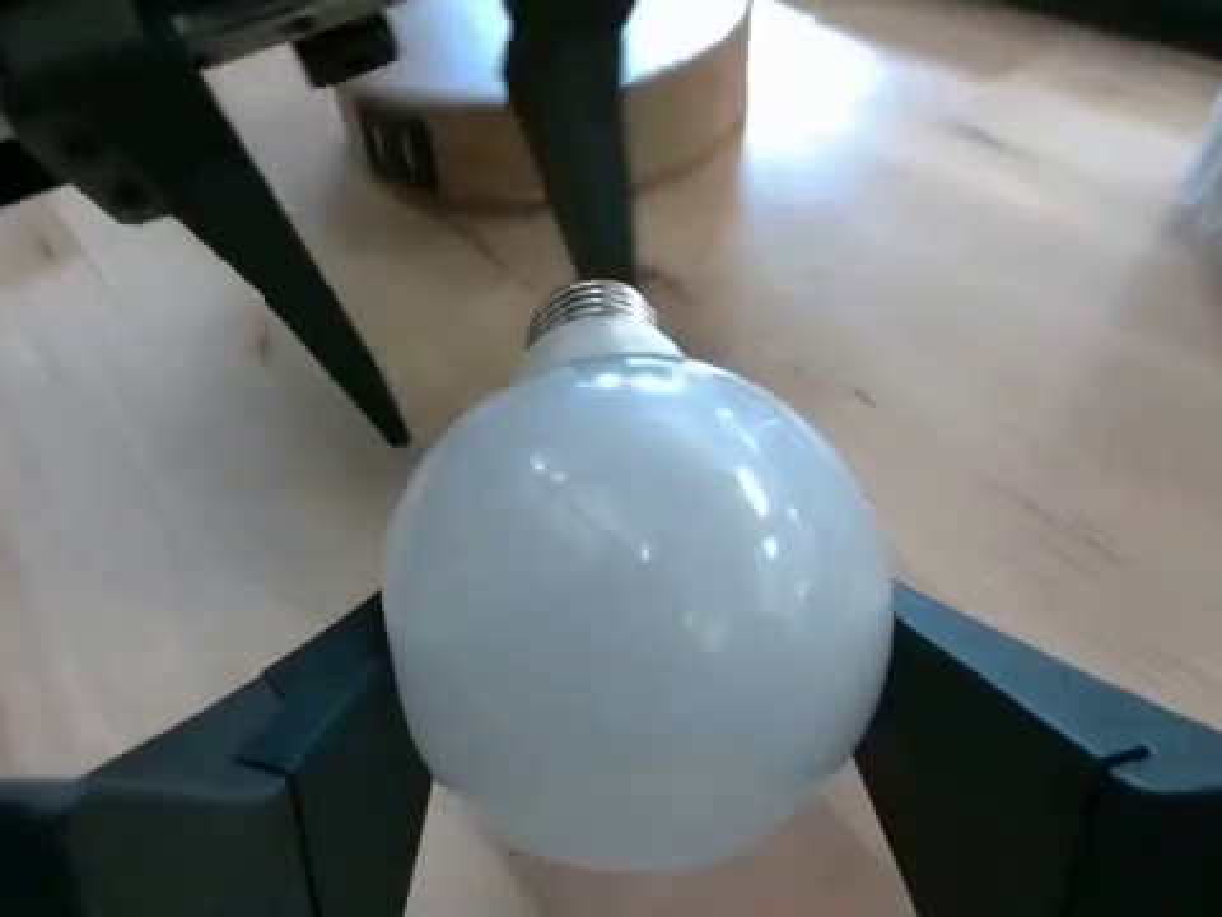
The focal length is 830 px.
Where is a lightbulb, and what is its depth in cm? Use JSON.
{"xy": [627, 612], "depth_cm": 7.4}
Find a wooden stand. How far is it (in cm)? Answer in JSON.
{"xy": [693, 128], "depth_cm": 25.3}
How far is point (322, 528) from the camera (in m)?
0.176
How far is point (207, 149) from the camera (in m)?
0.136
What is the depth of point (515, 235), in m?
0.245
